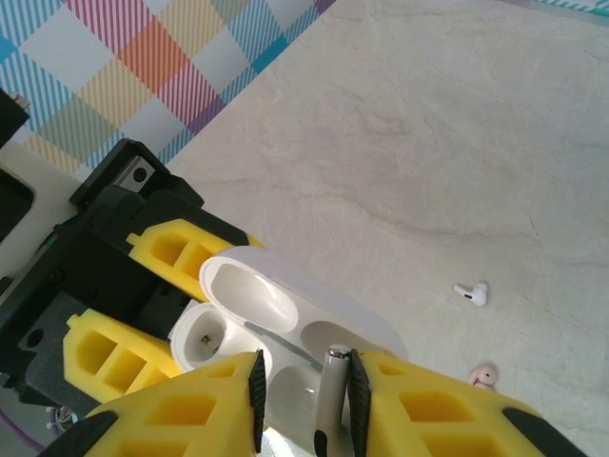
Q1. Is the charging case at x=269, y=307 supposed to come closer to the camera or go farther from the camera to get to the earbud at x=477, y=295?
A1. farther

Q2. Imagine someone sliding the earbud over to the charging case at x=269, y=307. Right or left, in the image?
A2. left

